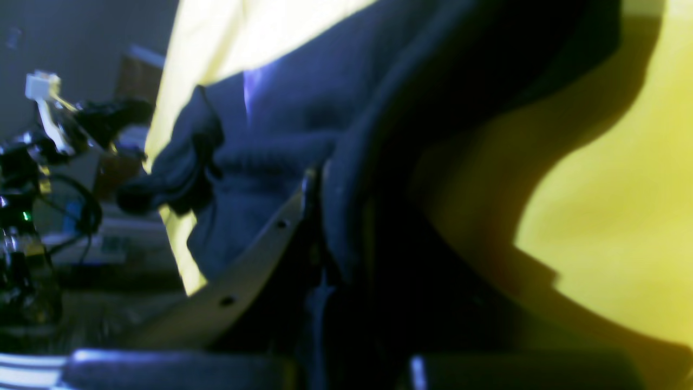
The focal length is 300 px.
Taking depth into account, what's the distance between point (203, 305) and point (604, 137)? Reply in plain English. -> Point (203, 305) and point (604, 137) are 104mm apart.
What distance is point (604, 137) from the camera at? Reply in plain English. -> The camera is separated from point (604, 137) by 77mm.
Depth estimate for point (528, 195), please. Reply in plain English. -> The z-distance from the camera to point (528, 195) is 89mm.
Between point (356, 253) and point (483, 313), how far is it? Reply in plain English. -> distance from point (483, 313) to point (356, 253) is roughly 40mm
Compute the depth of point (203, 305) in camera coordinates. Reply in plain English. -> The z-distance from the camera to point (203, 305) is 56mm.
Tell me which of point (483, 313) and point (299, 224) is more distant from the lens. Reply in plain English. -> Measured from the camera, the farther of point (483, 313) and point (299, 224) is point (299, 224).
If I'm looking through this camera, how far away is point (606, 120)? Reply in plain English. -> From where the picture was taken, point (606, 120) is about 77mm away.
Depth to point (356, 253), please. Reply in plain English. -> The photo places point (356, 253) at a depth of 87mm.
